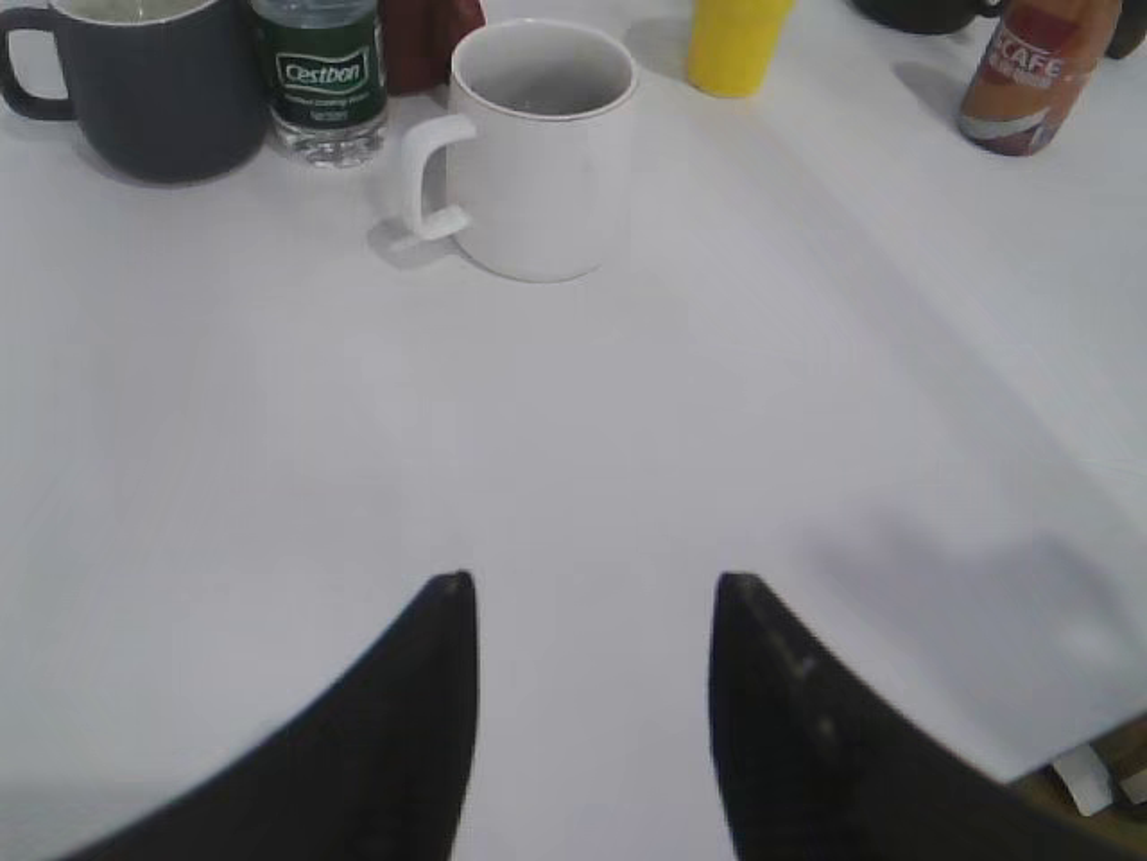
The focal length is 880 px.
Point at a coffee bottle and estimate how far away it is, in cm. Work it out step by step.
Pixel: (1045, 49)
Endpoints: (989, 43), (1081, 87)
Apparent size = sqrt((1081 - 989)^2 + (87 - 43)^2) = 102 px
True size ≈ 5.4 cm
Depth = focal length * true size / apparent size = 880 * 5.4 / 102 = 46.6 cm
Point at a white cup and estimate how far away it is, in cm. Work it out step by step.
Pixel: (534, 130)
Endpoints: (404, 141), (629, 156)
Apparent size = sqrt((629 - 404)^2 + (156 - 141)^2) = 225 px
True size ≈ 9.7 cm
Depth = focal length * true size / apparent size = 880 * 9.7 / 225 = 37.9 cm
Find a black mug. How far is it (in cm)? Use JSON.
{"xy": [165, 99], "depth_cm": 40.2}
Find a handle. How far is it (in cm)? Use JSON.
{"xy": [439, 133], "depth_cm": 36.6}
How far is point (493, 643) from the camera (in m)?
0.299
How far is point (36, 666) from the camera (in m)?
0.282
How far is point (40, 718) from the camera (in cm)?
27.2
